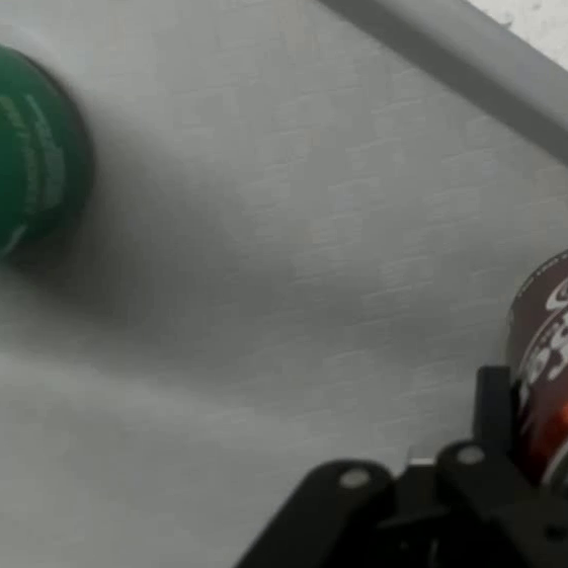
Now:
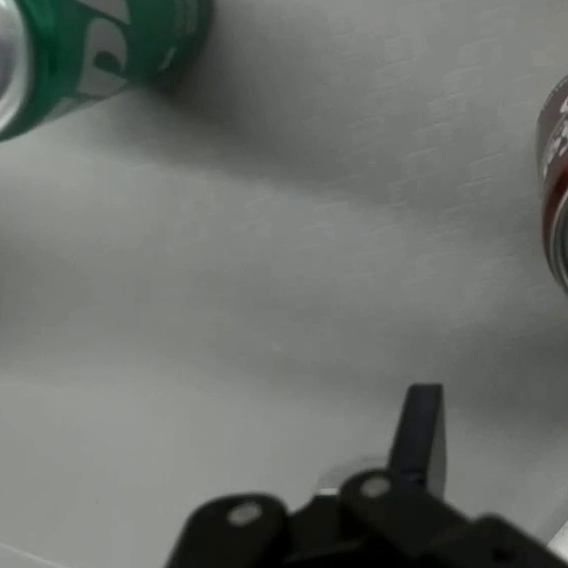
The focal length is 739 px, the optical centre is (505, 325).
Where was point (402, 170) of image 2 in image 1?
[327, 373]
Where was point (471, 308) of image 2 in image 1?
hidden
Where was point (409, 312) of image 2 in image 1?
hidden
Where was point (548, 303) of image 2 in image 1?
hidden
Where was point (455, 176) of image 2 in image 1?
[394, 383]
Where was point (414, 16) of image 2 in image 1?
[350, 194]
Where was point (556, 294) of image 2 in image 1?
hidden
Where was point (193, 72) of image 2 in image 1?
[64, 246]
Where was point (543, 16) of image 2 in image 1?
[510, 202]
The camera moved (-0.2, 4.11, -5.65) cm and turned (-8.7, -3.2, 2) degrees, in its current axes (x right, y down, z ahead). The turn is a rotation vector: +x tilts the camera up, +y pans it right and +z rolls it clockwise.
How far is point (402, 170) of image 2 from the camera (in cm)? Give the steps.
Same point in image 1: (327, 373)
Lens distortion: small
With the camera's turn undone = (327, 373) rotated by (8.7, 3.2, -2) degrees = (370, 266)
Parallax in y = 266 - 170 = 96 px
Pixels from centre = 266 - 325 = -59 px
Depth = (focal length * move down - pixels from centre * move ahead) / parallax = (739 * 4.11 - (-59) * (-5.65)) / 96 = (3037.29 - 333.35) / 96 = 2703.94 / 96 = 28.2 cm
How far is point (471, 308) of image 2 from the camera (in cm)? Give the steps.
Same point in image 1: hidden, so can't triangulate
Depth: about 31.1 cm
